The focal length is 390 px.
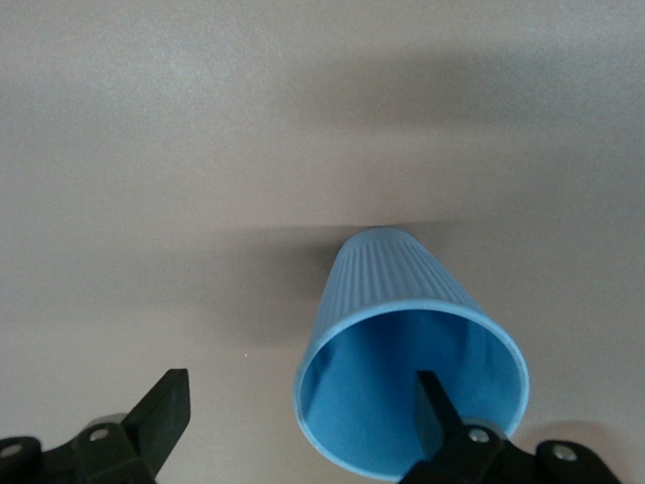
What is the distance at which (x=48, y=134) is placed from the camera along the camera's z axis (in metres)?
0.20

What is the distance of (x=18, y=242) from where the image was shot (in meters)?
0.23

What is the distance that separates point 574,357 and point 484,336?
5.31 inches

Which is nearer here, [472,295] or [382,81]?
[382,81]

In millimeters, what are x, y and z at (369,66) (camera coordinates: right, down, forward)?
(21, -88, 190)

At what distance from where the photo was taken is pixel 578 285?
9.17 inches

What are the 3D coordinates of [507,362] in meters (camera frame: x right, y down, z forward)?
(0.067, 0.043, 0.143)

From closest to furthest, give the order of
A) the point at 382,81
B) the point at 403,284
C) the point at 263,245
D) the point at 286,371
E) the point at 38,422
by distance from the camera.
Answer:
the point at 403,284 < the point at 382,81 < the point at 263,245 < the point at 286,371 < the point at 38,422

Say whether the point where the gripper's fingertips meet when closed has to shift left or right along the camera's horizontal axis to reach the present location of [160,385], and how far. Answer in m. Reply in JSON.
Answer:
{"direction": "left", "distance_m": 0.047}

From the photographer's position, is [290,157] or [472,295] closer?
[290,157]

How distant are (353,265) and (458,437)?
0.08 m

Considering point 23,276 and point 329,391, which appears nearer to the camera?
point 329,391

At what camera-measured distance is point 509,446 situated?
106 mm

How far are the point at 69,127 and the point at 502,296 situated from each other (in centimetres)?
26.2

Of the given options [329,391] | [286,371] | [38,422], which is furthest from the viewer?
[38,422]

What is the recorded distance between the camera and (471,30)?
7.22 inches

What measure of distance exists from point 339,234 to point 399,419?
102mm

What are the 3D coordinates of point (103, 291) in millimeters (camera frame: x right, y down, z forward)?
(-138, 28, 240)

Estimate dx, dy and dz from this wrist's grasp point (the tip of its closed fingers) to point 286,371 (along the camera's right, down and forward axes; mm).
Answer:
(-16, 21, 97)

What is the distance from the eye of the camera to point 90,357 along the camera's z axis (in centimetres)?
26.0

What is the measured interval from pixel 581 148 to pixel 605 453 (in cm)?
22.8

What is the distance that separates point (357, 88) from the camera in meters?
0.19

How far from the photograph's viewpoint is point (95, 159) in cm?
20.9

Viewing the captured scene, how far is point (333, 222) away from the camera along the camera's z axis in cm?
22.1

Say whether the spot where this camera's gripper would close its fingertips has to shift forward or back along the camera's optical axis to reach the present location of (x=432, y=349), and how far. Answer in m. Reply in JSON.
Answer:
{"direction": "forward", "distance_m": 0.033}

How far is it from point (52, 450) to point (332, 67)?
0.18 m

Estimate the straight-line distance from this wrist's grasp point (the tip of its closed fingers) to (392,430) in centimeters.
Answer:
4.1
